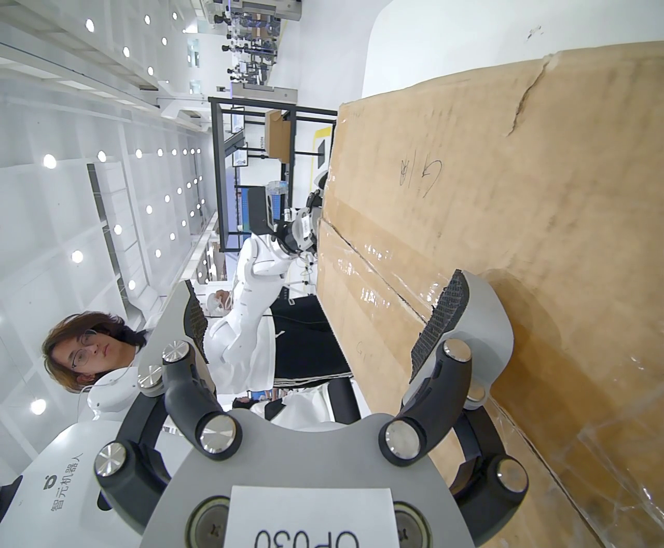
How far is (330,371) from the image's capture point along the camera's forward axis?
84.6 cm

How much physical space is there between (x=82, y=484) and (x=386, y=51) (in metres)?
0.842

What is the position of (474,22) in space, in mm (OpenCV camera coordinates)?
(178, -280, 261)

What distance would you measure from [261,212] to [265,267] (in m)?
0.157

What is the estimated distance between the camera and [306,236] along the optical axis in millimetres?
396

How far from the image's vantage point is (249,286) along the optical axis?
534 mm

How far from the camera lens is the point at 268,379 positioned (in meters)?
0.825

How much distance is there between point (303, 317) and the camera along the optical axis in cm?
87.8

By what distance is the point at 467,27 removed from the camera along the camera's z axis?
0.891 ft

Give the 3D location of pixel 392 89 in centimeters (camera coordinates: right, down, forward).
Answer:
(13.0, -31.9, 44.3)

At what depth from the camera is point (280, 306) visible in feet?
2.936

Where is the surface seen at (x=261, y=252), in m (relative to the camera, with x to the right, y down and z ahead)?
(-0.120, -0.022, 0.485)

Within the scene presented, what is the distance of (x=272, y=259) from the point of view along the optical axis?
18.79 inches

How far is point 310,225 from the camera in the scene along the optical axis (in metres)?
0.390

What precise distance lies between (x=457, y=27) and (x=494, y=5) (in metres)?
0.057
